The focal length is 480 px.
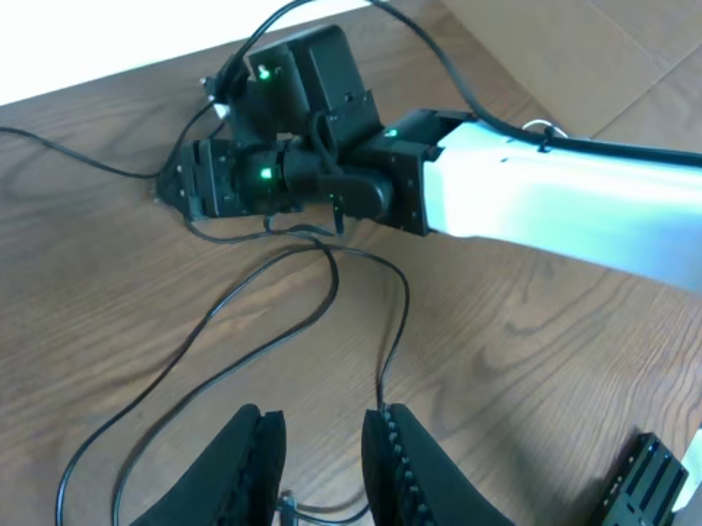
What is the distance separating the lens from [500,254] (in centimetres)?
65.7

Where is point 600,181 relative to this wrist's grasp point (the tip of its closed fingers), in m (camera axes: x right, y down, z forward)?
(0.128, -0.074, 0.143)

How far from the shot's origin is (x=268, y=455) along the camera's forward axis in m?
0.090

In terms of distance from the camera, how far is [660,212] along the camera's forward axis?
223 mm

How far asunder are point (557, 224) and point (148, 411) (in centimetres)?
36.6

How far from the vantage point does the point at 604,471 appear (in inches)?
22.18

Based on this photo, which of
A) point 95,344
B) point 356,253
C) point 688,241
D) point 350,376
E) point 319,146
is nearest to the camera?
point 688,241

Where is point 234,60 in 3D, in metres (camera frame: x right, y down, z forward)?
(-0.098, -0.170, 0.394)

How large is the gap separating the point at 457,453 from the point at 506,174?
1.150 ft

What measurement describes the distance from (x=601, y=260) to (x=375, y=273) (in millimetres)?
333

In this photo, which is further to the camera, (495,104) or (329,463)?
(495,104)

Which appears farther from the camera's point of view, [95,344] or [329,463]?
[329,463]

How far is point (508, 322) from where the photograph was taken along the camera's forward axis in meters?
0.610

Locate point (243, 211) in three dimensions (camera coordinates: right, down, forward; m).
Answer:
(-0.095, -0.046, 0.413)

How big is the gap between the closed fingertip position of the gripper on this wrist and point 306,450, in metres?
0.386

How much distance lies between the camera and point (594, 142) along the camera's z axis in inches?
10.49

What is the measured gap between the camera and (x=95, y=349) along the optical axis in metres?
0.422

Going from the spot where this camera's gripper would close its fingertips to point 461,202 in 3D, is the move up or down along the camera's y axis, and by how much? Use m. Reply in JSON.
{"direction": "up", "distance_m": 0.069}

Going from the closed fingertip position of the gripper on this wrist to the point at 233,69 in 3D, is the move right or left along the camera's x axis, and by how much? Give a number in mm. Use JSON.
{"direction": "left", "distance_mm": 93}

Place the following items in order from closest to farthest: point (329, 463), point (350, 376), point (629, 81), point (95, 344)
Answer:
point (95, 344) < point (329, 463) < point (350, 376) < point (629, 81)

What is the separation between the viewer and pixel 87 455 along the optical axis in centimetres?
38.4

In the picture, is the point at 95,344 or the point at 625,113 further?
the point at 625,113

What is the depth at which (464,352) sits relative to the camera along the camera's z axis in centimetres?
56.6

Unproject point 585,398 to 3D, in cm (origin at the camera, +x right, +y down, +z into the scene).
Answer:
(28.9, 16.7, 60.0)

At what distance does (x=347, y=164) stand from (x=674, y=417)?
0.593 metres

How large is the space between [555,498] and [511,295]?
239 millimetres

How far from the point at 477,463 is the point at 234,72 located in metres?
0.455
